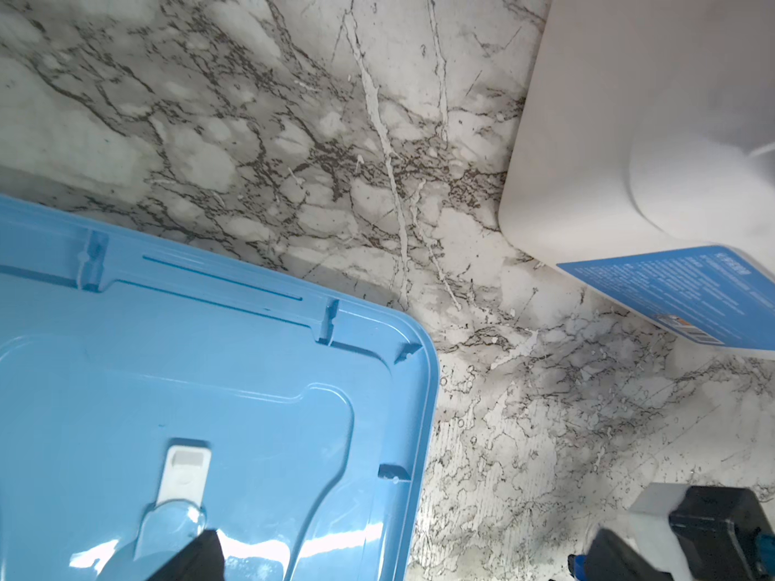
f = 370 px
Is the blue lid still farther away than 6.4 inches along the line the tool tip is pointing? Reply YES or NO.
NO.
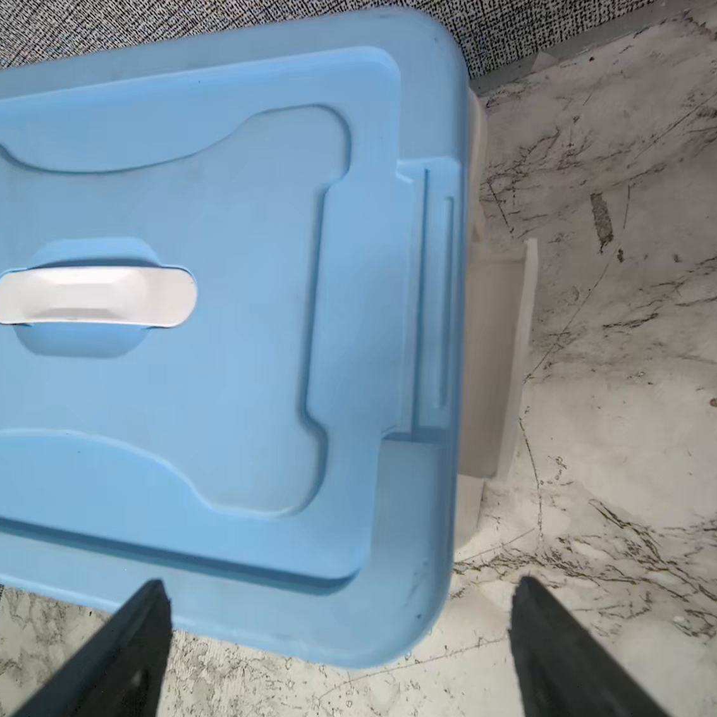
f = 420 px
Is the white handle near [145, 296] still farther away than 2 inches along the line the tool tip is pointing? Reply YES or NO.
YES.
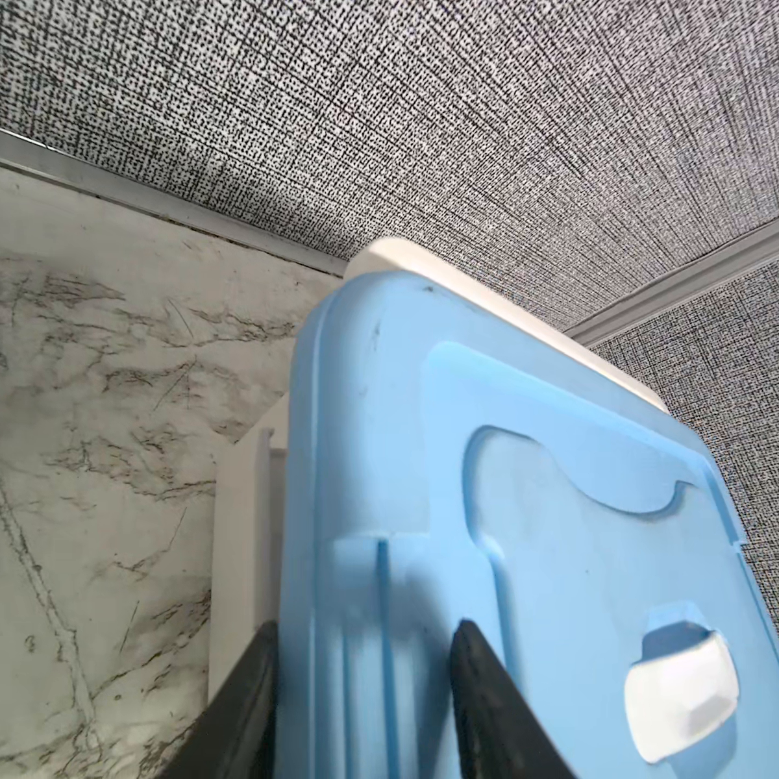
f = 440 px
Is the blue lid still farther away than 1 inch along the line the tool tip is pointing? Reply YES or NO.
YES.
